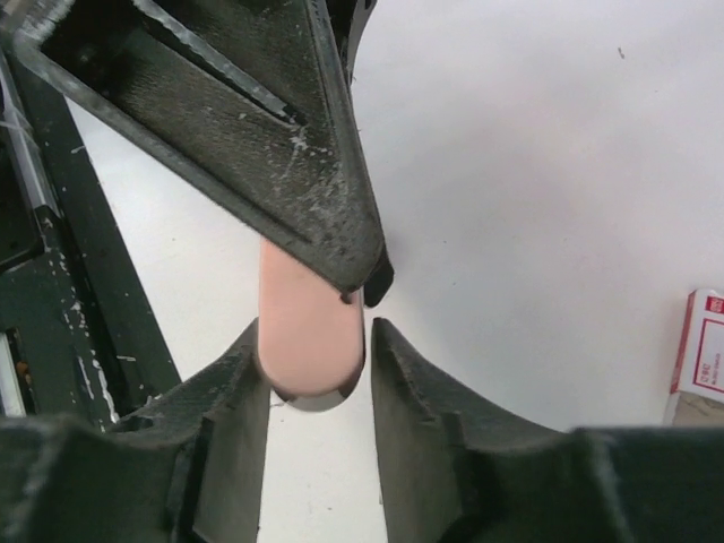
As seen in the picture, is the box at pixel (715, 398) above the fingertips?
No.
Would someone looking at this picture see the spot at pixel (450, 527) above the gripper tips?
No.
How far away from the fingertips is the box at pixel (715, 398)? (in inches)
Distance is 9.1 in.
